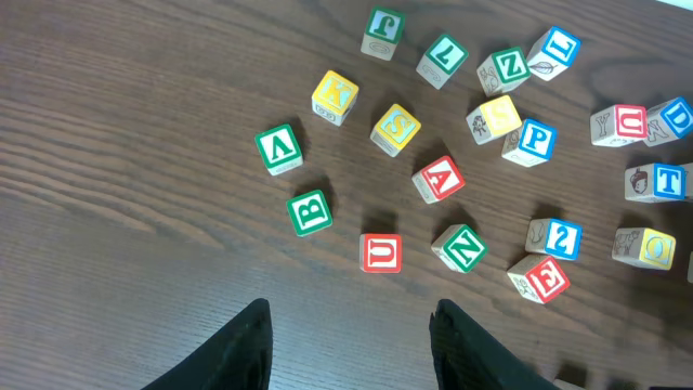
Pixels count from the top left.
Starting from the pale block near 554,50, which way in the image do you go to reach the yellow block near 397,126: up or down?
A: up B: down
B

In the photo, is the pale block near 554,50 right or left of the yellow block near 397,126?
A: left B: right
B

in this photo, which way does the pale block near 554,50 have to slide to end up at the cube near 336,92: right or left?
A: left B: right
A

